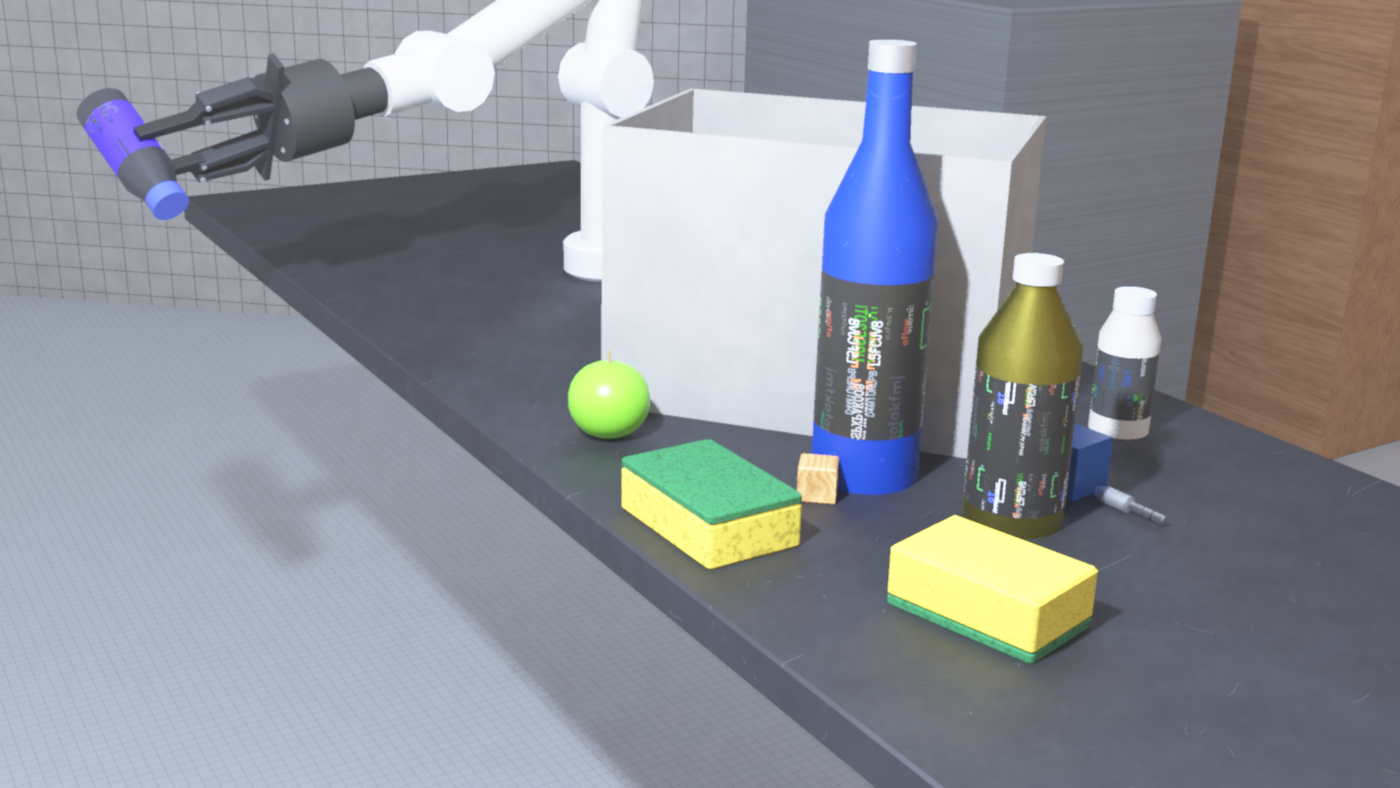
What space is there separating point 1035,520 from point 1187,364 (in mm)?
2026

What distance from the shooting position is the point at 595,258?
59.90 inches

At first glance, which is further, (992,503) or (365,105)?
(365,105)

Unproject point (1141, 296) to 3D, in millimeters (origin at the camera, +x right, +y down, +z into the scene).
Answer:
(328, -73, 1135)

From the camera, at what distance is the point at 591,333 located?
137.4 centimetres

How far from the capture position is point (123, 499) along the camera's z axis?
2.667 m

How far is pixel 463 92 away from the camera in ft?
4.514

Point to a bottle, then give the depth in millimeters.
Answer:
[1126, 366], 1142 millimeters

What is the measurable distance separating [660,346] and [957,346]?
0.228 meters

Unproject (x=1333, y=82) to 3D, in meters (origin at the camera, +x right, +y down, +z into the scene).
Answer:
(1.160, -0.570, 2.793)

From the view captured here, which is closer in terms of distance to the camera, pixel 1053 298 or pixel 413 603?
pixel 1053 298

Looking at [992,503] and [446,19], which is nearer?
[992,503]

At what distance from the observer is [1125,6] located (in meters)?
2.512

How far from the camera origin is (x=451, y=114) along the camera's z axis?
3.455 m

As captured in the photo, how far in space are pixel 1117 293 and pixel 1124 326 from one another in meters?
0.025

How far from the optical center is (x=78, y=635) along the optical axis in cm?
221.9

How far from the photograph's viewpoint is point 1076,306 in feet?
8.758

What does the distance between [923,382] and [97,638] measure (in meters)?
1.595

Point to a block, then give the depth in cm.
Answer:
(818, 478), 102.7 cm
